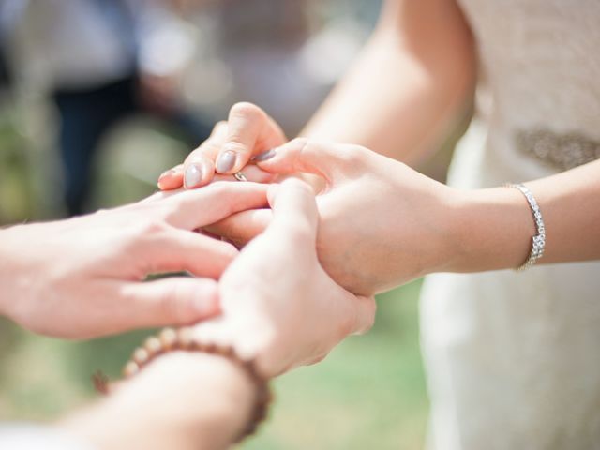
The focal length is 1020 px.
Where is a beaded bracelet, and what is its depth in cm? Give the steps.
Position in the image: (194, 345)
Endpoints: (147, 339), (271, 399)
Apparent size = √((271 − 147)² + (399 − 339)²) = 138 px
True size ≈ 7.0 cm
Depth = focal length × true size ÷ apparent size = 1020 × 7.0 ÷ 138 = 51.7 cm
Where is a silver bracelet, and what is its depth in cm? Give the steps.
Position in the image: (538, 225)
Endpoints: (525, 186), (536, 261)
Apparent size = √((536 − 525)² + (261 − 186)²) = 76 px
True size ≈ 4.6 cm
Depth = focal length × true size ÷ apparent size = 1020 × 4.6 ÷ 76 = 61.7 cm
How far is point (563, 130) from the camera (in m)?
0.71
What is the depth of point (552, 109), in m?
0.70
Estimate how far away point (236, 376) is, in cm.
50.9
